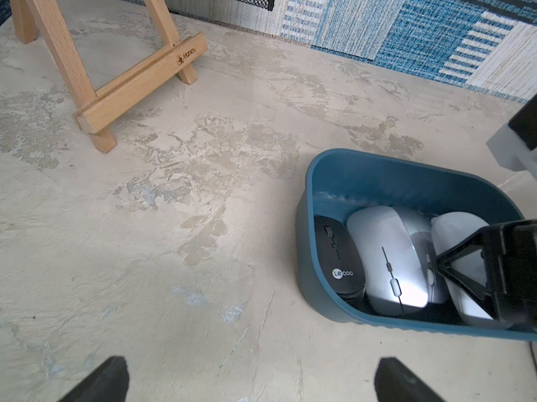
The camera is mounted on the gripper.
The mouse seen at (396, 280): left or right of the hand? -> right
Relative to my fingertips, how far to the side is the dark teal storage box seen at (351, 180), in mm? Leave out the unit. Count left as positive. -> -110
How far ahead, along the approach direction, is the mouse seen at (396, 280) from the gripper fingers, in mm? Leave out the unit. -> 132
How far must the jaws travel forward to reach the level of the dark teal storage box, in mm? Leave out the unit. -> 221
